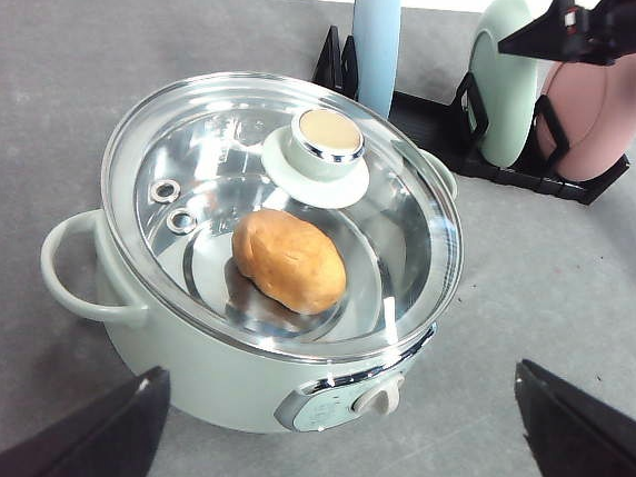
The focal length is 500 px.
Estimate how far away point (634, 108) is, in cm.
57.7
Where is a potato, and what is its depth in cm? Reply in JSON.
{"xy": [282, 252], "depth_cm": 35.5}
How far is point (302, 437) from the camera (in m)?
0.39
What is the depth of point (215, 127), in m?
0.38
